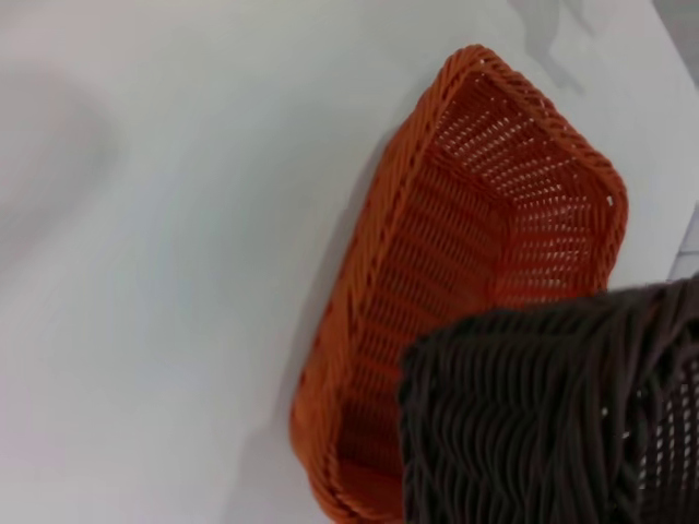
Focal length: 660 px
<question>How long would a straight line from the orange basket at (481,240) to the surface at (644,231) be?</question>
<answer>It comes to 9.4 inches.</answer>
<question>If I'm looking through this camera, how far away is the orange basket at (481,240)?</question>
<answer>20.5 inches or so.</answer>
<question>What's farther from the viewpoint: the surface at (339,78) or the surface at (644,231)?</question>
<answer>My answer is the surface at (644,231).</answer>
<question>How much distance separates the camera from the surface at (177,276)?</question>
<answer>Estimated at 14.8 inches.</answer>
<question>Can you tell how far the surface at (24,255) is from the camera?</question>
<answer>13.0 inches.</answer>
